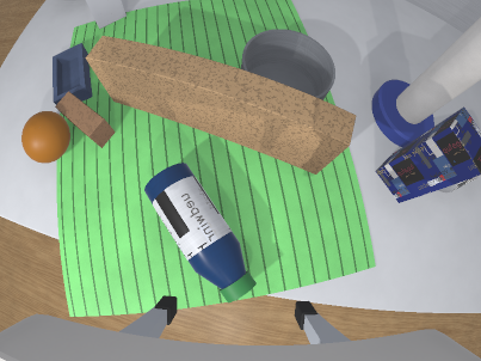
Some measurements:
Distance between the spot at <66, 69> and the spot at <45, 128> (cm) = 12.2
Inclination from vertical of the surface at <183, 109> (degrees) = 0
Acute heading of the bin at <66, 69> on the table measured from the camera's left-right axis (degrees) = 70
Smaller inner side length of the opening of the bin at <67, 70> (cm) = 3.2
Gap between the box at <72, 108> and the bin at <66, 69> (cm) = 0.5
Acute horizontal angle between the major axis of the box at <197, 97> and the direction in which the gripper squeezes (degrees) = 19
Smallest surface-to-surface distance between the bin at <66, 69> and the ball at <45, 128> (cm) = 2.0
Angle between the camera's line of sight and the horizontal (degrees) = 75
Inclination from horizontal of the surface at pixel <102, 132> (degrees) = 89
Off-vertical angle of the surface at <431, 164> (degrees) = 0
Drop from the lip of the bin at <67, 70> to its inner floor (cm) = 1.6
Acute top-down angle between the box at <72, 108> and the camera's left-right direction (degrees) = 36
